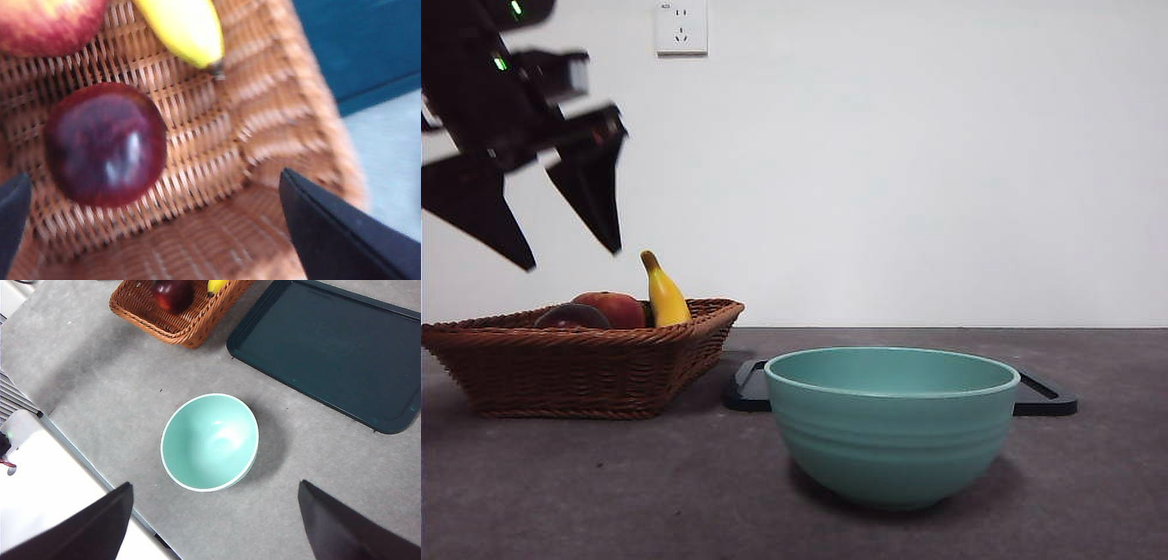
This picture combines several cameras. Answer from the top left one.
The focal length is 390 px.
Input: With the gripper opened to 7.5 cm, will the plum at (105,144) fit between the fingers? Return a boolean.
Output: True
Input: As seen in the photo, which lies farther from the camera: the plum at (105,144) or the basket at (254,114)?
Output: basket
